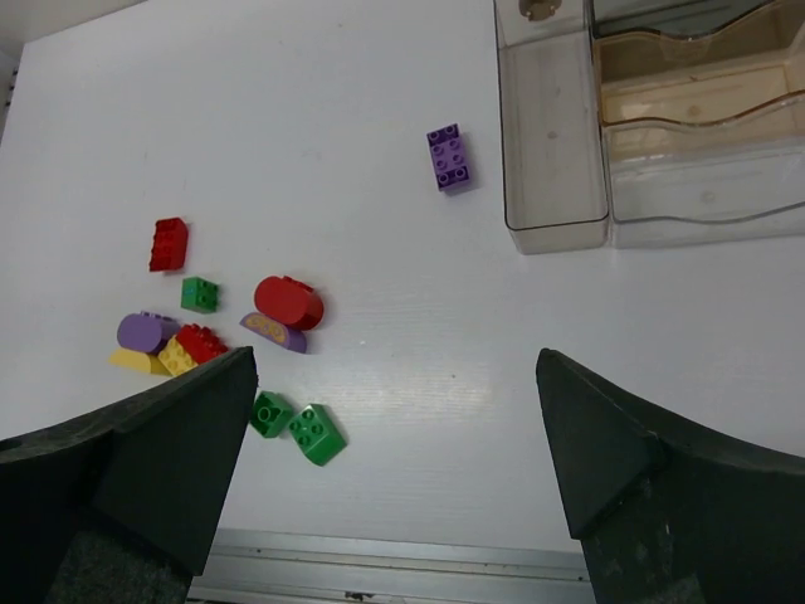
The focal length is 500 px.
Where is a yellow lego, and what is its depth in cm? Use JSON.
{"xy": [123, 357], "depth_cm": 51.8}
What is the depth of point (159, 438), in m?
0.094
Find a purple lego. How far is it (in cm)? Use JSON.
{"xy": [448, 156], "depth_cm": 46.5}
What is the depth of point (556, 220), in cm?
43.6
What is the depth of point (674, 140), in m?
0.392
